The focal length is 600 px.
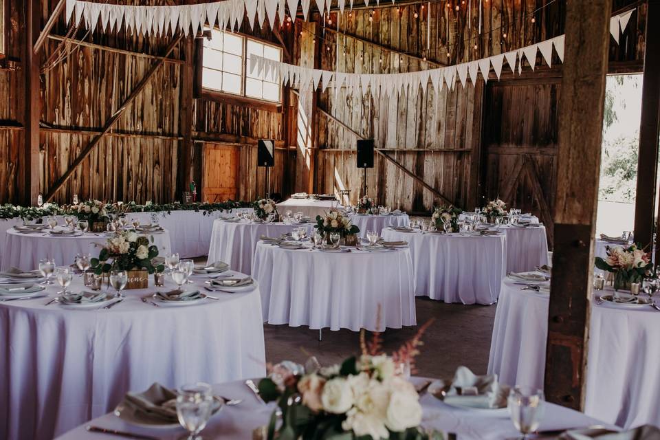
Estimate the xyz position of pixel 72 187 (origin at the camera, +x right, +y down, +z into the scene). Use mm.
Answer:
(-4500, -571, 10461)

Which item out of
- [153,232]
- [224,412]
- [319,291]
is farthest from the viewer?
[153,232]

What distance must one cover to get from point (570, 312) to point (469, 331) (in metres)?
3.52

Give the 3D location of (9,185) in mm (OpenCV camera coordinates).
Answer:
(-5061, -548, 9445)

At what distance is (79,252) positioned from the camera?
557 cm

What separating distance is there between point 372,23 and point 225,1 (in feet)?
26.2

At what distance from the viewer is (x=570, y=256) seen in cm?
244

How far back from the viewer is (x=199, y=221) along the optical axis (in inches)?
388

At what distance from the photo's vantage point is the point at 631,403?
128 inches

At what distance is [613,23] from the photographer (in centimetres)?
746

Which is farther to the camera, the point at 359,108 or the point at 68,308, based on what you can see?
the point at 359,108

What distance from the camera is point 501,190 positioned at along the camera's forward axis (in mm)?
12672

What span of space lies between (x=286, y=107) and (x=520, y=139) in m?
5.68

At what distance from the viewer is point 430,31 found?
43.4ft

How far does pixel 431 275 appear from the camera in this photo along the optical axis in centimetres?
711

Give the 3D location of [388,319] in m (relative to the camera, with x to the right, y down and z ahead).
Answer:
(0.55, 0.94, 5.64)

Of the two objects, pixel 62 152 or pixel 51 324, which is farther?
pixel 62 152

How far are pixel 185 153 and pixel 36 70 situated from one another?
339 centimetres

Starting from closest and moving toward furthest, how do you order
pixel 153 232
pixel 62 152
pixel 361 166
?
pixel 153 232 → pixel 62 152 → pixel 361 166

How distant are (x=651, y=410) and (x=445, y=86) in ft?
35.7

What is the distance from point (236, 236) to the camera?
24.8 ft

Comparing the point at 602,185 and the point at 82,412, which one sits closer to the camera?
the point at 82,412

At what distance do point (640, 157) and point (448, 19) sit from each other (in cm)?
790
